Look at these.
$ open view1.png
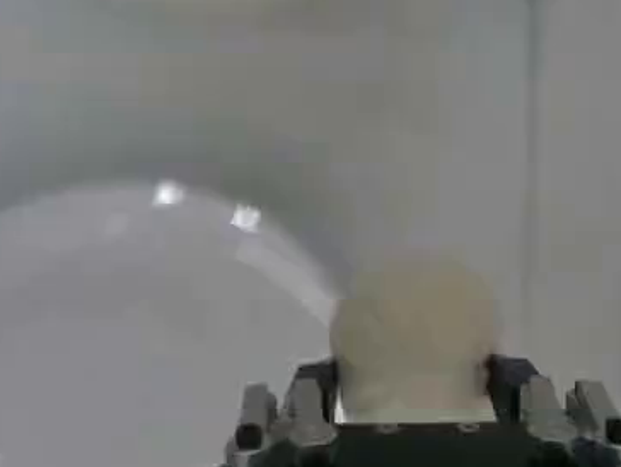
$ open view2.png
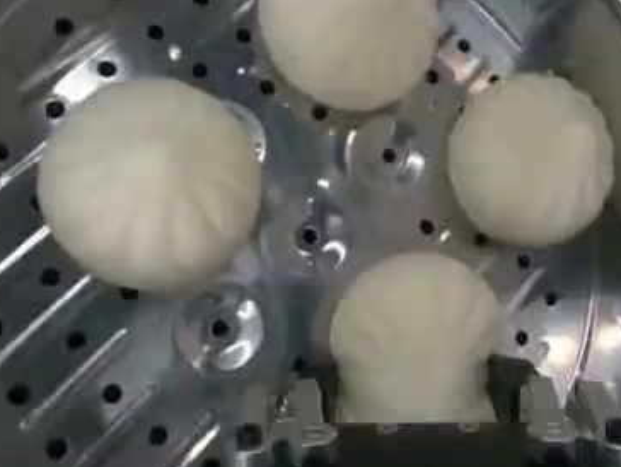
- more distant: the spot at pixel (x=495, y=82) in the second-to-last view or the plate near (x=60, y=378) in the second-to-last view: spot at pixel (x=495, y=82) in the second-to-last view
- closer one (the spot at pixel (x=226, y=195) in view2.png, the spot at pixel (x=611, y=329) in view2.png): spot at pixel (x=226, y=195) in view2.png
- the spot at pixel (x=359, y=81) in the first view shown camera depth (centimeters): 45.5
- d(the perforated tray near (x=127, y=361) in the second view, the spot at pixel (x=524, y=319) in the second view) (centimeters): 16.8
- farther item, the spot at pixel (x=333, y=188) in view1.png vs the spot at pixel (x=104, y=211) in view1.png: spot at pixel (x=333, y=188) in view1.png
